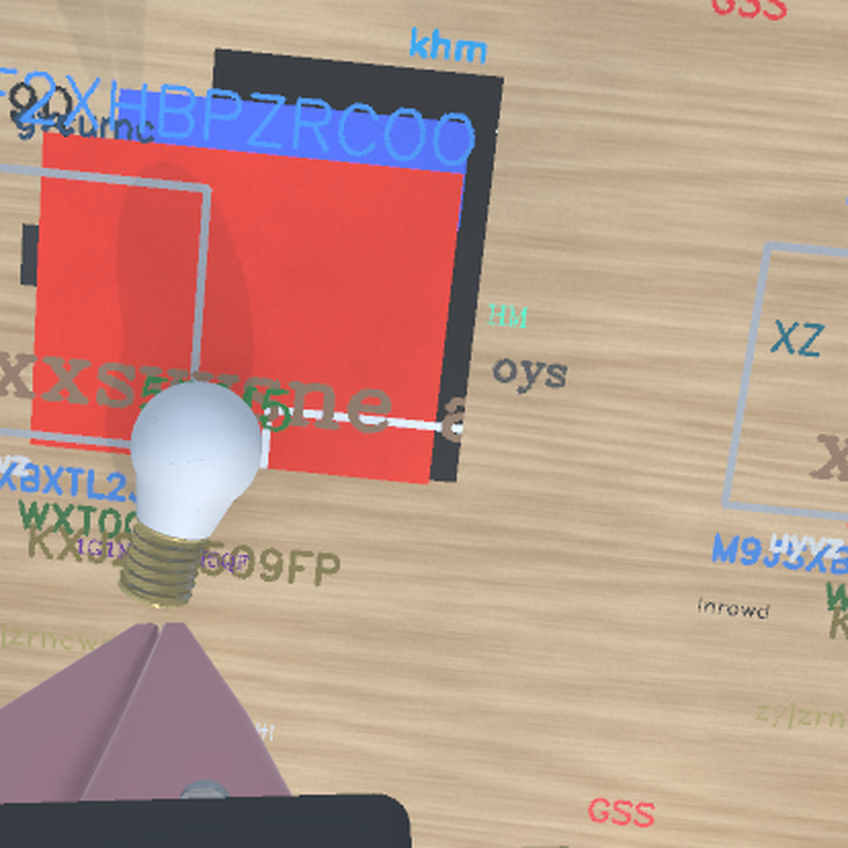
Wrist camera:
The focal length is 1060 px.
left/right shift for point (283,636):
15 millimetres to the right
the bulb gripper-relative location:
1 millimetre to the right, 19 millimetres up and 21 millimetres forward
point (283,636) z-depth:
208 millimetres
